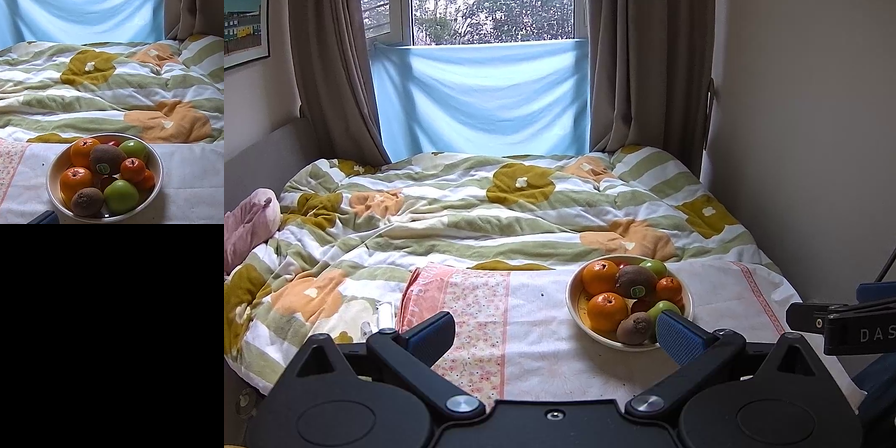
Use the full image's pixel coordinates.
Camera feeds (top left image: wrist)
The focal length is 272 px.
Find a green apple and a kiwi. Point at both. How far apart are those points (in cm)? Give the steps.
Green apple: at (120, 196), depth ≈ 39.4 cm
Kiwi: at (87, 201), depth ≈ 37.5 cm
Offset in the image plane ≈ 4.7 cm
Depth offset = 39.4 − 37.5 = 1.9 cm
Straight-line distance = √(offset in the image plane² + depth offset²) = √(4.7² + 1.9²) = 5.1 cm
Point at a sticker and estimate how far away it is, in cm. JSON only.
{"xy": [103, 169], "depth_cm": 43.2}
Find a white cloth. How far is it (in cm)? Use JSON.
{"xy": [186, 216], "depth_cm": 42.3}
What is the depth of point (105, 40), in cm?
158.5
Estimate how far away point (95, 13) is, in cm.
149.6
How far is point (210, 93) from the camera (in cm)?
95.3
